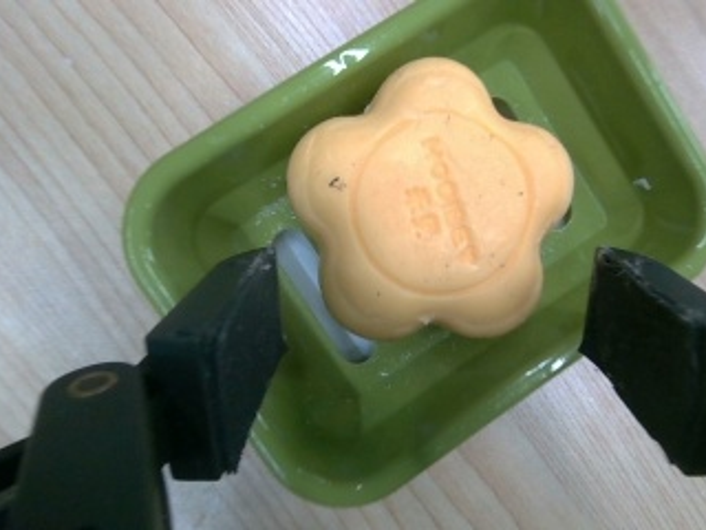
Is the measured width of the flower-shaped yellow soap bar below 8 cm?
yep
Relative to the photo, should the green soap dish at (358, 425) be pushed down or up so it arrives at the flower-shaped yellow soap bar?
up
